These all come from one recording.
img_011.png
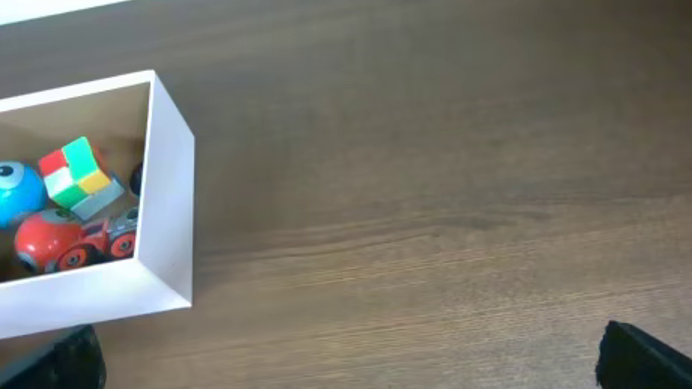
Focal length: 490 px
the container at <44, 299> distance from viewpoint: 0.364 m.
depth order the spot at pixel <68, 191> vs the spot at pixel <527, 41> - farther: The spot at pixel <527, 41>.
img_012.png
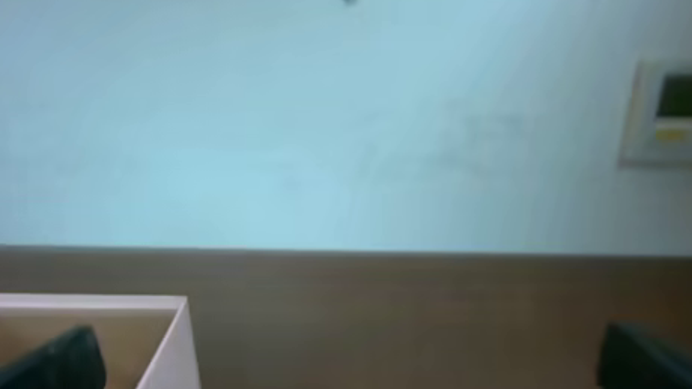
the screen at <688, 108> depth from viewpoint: 0.573 m.
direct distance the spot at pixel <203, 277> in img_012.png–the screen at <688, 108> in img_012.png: 0.619 m.
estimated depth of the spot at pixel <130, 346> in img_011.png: 0.412 m.
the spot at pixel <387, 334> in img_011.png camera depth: 0.392 m.
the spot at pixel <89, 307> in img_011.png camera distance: 0.389 m.
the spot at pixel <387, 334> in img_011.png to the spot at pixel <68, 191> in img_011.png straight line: 0.314 m.
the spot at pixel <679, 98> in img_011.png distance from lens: 0.472 m.
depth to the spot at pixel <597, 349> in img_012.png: 0.491 m.
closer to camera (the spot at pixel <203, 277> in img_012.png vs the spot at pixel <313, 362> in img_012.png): The spot at pixel <313, 362> in img_012.png.
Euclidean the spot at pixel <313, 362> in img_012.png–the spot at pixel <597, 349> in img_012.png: 0.281 m.
